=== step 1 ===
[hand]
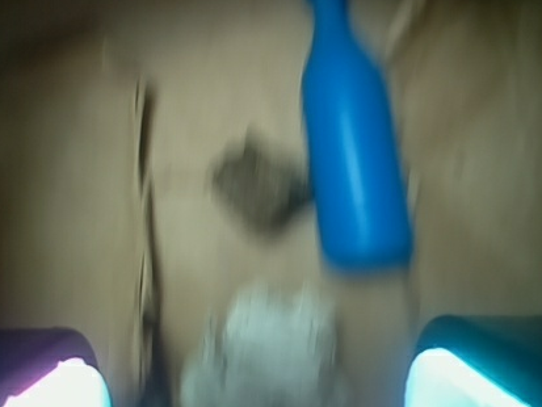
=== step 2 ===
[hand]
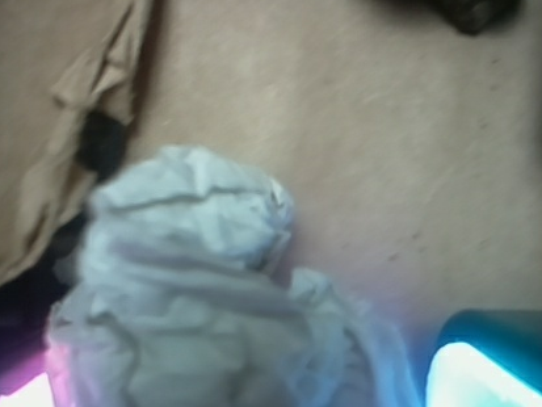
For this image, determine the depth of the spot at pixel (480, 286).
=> Roughly 8.0 cm.
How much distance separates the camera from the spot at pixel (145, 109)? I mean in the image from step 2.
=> Close to 8.0 cm.
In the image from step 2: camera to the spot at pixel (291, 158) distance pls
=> 8.0 cm.
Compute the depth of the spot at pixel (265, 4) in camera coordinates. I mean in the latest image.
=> Roughly 7.9 cm from the viewpoint.
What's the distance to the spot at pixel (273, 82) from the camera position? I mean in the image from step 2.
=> It's about 8.0 cm away.
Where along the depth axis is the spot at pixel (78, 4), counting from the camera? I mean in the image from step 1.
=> Depth: 17.7 cm.
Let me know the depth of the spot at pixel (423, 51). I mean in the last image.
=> Looks like 8.0 cm.
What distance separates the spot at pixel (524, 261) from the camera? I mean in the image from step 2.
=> Roughly 7.9 cm.
